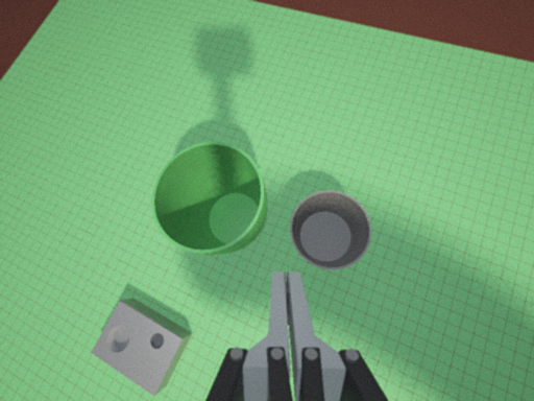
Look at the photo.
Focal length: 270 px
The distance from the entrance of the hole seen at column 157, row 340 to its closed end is 1.6 centimetres.
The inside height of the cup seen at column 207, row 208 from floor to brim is 7.3 centimetres.
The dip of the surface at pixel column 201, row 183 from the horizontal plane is 80°.
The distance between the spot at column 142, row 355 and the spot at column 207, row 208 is 12.0 centimetres.
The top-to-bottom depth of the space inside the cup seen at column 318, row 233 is 3.6 centimetres.
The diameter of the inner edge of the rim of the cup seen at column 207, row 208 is 6.8 centimetres.
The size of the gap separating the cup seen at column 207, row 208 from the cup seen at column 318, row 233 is 1.8 centimetres.
